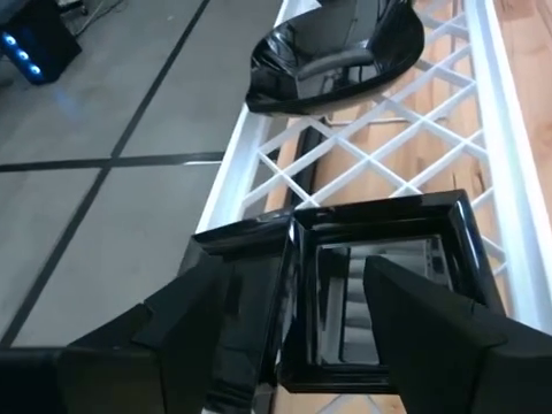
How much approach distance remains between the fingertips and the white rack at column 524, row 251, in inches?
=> 0.9
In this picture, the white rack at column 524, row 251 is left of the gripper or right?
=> right
